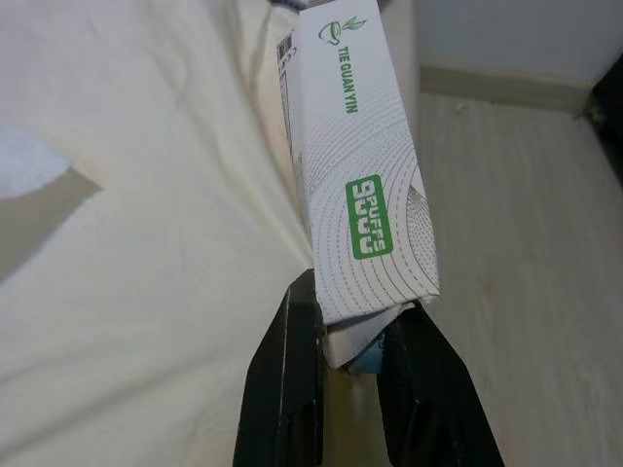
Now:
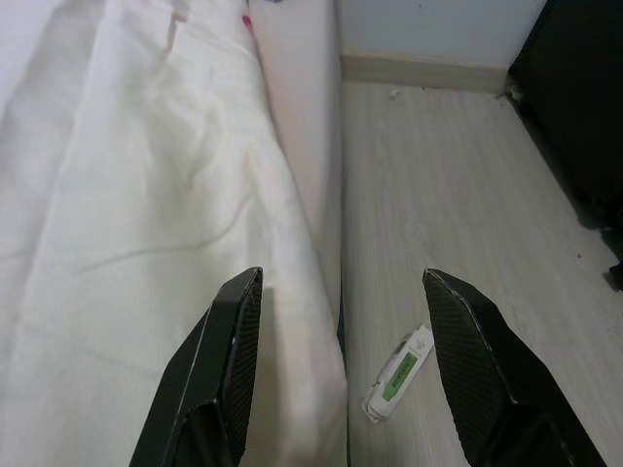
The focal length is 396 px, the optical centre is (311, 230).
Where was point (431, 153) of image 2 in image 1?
[495, 177]
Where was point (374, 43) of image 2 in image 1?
[443, 53]
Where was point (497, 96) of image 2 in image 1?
[576, 117]
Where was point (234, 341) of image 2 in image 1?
on the gripper
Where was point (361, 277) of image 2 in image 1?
hidden
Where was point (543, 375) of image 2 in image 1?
on the gripper
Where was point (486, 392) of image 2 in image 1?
on the gripper
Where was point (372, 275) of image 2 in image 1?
hidden
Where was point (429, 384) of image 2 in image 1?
hidden
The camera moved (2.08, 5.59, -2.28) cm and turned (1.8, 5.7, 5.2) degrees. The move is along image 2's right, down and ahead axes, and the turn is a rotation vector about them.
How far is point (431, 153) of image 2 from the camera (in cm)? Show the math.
Same point in image 1: (495, 177)
Lens distortion: small
With the camera's turn undone = (495, 177) rotated by (-1.8, -5.7, -5.2) degrees = (444, 177)
Disparity in y = 177 - 153 = 24 px
Pixels from centre = 177 - 230 = -53 px
Depth = (focal length × move down - pixels from centre × move ahead) / disparity = (396 × 5.59 - (-53) × (-2.28)) / 24 = (2213.64 - 120.84) / 24 = 2092.8 / 24 = 87.2 cm
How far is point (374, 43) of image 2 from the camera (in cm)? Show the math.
Same point in image 1: (443, 53)
Lens distortion: small
With the camera's turn undone = (443, 53) rotated by (-1.8, -5.7, -5.2) degrees = (384, 63)
Disparity in y = 63 - 43 = 20 px
Pixels from centre = 63 - 230 = -167 px
Depth = (focal length × move down - pixels from centre × move ahead) / disparity = (396 × 5.59 - (-167) × (-2.28)) / 20 = (2213.64 - 380.76) / 20 = 1832.88 / 20 = 91.6 cm
